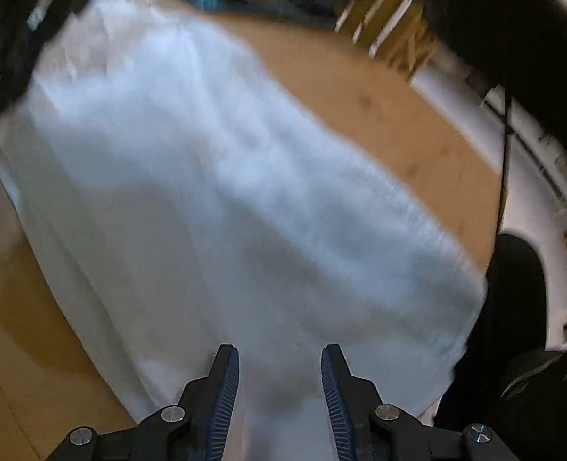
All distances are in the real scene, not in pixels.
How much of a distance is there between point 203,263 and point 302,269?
6.8cm

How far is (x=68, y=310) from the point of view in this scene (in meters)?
0.15

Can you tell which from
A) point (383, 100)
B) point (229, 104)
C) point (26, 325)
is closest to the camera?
point (26, 325)

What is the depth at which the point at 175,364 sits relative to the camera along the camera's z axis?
0.496 ft

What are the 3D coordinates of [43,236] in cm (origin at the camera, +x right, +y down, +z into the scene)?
(-15.7, -0.2, 16.3)

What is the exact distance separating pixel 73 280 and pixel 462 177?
566 millimetres

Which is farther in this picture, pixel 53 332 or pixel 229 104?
pixel 229 104

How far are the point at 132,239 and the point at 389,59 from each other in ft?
2.48

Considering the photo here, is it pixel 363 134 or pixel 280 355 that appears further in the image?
pixel 363 134

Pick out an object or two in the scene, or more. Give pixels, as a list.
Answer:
- white shirt [208, 180]

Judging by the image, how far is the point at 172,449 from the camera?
0.207ft

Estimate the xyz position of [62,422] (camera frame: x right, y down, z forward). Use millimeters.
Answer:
(-120, 98, 114)

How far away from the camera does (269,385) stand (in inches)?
6.56

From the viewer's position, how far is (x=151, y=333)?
157 mm

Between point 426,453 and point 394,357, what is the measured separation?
155 mm

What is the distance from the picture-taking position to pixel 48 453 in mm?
99

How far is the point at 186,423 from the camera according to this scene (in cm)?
7.0

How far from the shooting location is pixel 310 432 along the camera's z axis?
15.6 centimetres
